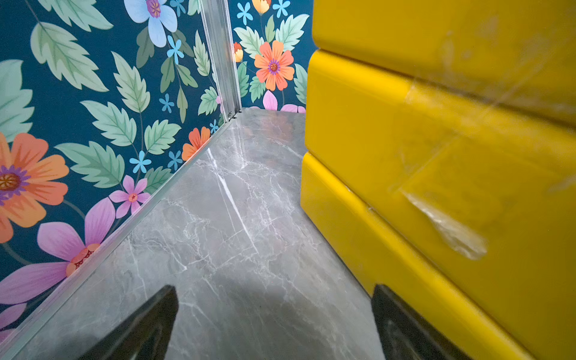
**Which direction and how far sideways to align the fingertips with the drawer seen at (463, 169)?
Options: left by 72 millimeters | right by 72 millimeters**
right by 72 millimeters

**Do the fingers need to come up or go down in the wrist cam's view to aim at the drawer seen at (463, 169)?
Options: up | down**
up

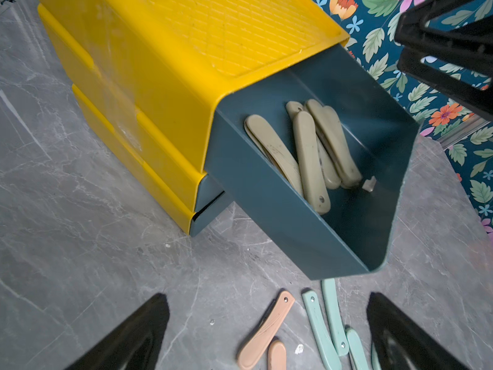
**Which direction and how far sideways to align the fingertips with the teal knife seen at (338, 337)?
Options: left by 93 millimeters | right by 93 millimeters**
right by 93 millimeters

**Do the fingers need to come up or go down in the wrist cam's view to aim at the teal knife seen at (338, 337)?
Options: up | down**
down

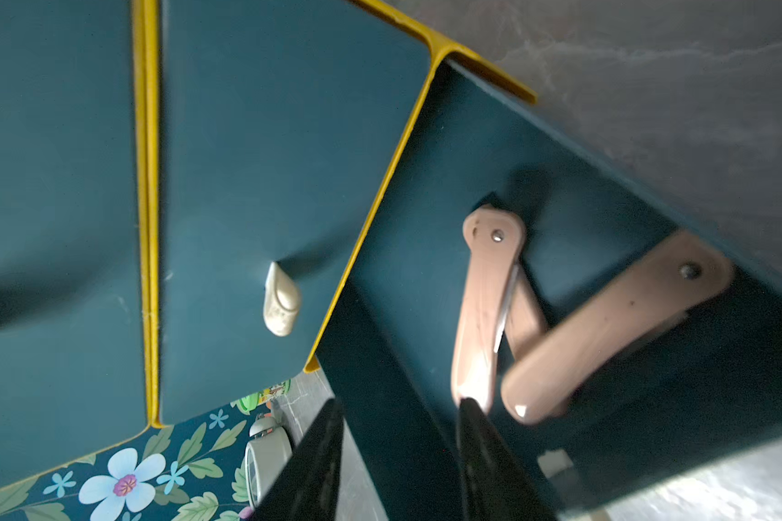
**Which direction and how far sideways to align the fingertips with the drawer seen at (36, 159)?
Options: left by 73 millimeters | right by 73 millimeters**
left by 73 millimeters

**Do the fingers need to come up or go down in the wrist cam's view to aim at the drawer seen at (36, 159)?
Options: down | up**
up

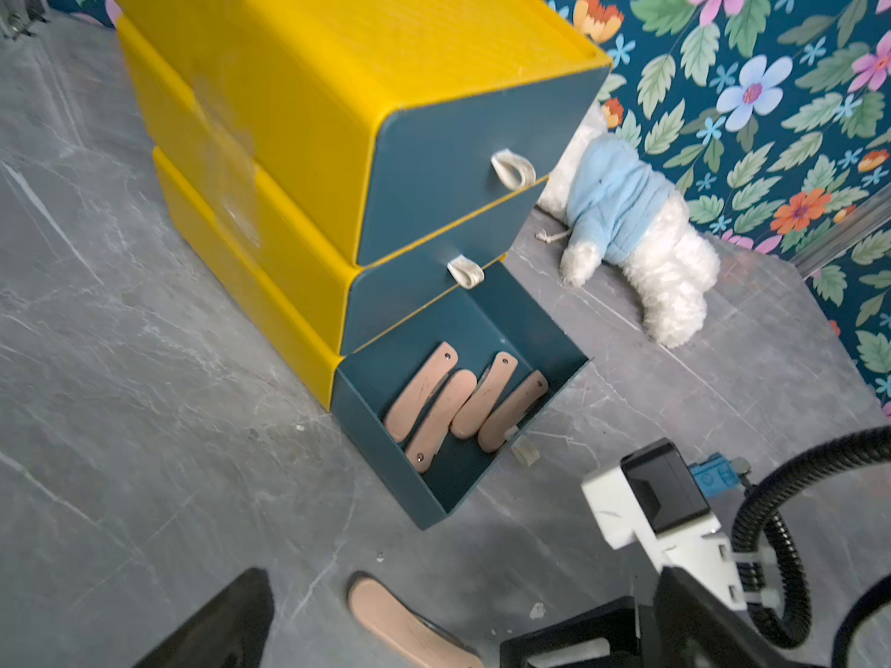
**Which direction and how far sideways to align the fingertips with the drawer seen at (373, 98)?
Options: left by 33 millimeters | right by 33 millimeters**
left by 33 millimeters

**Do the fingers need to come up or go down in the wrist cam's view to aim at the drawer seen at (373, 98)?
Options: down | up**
up

